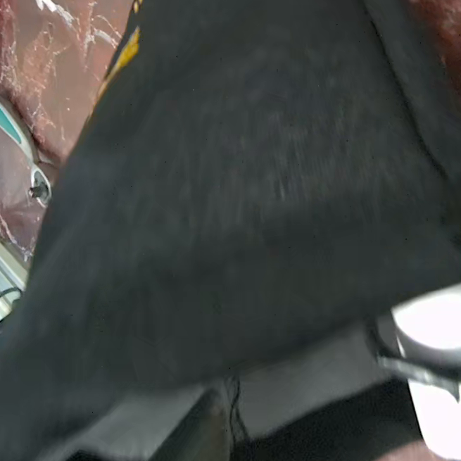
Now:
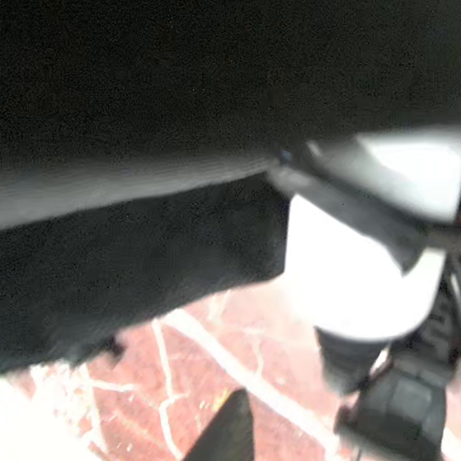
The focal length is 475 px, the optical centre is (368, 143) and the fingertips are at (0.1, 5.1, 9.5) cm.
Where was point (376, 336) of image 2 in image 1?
out of view
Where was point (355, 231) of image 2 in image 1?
[438, 387]
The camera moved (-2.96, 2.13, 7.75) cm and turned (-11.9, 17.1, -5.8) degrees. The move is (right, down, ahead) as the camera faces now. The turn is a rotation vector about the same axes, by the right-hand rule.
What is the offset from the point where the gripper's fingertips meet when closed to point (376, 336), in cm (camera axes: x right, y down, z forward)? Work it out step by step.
Same point in image 1: out of view, so can't triangulate
Estimated depth ~ 9.7 cm
Right of the camera ~ 0.2 cm
Down from the camera ~ 3.7 cm
From the fingertips = (right, down, depth) - fingertips = (0.2, 3.7, 9.7) - (0.1, 5.1, 9.5) = (0.1, -1.4, 0.2) cm
If I closed now, would that point be between the fingertips? maybe
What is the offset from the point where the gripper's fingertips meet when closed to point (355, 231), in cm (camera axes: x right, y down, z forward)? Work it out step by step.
Same point in image 1: (438, 387)
Lens distortion: small
Without the rotation = (438, 387) rotated by (11.9, -17.1, 5.8) degrees = (276, 272)
Parallax in x = 276 - 355 = -79 px
Pixels from centre = 276 - 368 = -92 px
Depth = (focal length * move right - pixels from centre * move ahead) / parallax = (475 * (-2.96) - (-92) * 7.75) / (-79) = (-1406 - (-713)) / (-79) = -693 / (-79) = 8.8 cm
Right of the camera = (x - centre x) * depth / focal length = (355 - 368) * 8.8 / 475 = -0.2 cm
Down from the camera = (y - centre y) * depth / focal length = (231 - 143) * 8.8 / 475 = 1.6 cm
From the fingertips = (right, down, depth) - fingertips = (-0.2, 1.6, 8.8) - (0.1, 5.1, 9.5) = (-0.3, -3.5, -0.7) cm
If I closed now, would that point be between the fingertips? no
